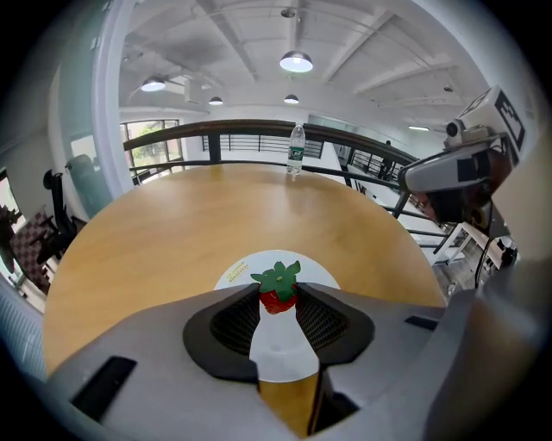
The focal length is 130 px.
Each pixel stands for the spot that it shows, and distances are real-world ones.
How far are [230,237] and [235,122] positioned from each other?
2.152ft

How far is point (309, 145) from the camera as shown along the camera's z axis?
5419 millimetres

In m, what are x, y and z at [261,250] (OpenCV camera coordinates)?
(-0.024, 0.047, 0.201)

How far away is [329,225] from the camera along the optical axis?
0.269 meters

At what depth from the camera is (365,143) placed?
22.36 inches

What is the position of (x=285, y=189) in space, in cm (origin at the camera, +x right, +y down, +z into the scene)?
(2.8, -9.8, 40.8)

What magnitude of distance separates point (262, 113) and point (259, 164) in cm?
583.5

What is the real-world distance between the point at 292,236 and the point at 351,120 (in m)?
7.268

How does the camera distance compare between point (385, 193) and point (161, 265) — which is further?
point (385, 193)

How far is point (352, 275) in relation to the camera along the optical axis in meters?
0.170

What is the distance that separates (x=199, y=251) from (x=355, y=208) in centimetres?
39.7

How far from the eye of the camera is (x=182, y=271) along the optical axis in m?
0.152

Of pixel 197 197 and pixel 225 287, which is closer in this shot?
pixel 225 287

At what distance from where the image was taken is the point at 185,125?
565 mm

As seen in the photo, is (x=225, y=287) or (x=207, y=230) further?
(x=207, y=230)

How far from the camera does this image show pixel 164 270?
0.147m

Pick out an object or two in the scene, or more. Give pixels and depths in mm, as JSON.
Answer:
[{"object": "small red strawberry", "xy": [279, 293], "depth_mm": 95}]

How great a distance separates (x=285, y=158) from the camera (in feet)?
18.352
